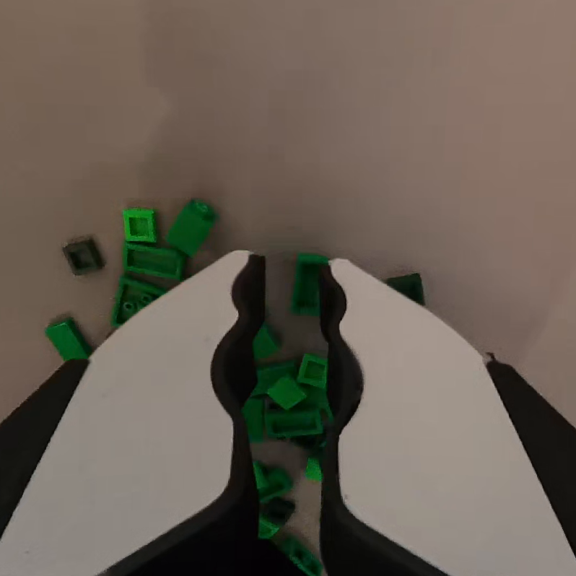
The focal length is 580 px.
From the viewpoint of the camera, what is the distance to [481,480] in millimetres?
74

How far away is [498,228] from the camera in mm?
139

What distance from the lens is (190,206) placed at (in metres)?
0.140

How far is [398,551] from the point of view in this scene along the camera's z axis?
65 millimetres

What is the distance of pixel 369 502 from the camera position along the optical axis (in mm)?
71

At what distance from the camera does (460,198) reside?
13.7 cm

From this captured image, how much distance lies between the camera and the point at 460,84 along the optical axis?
5.00 inches

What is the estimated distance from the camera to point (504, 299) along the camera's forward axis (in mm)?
146

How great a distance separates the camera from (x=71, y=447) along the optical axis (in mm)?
78

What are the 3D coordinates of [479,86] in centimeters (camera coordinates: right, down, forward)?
(4.2, -4.3, 12.7)

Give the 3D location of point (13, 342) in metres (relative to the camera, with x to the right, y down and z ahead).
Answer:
(-0.080, 0.016, 0.171)
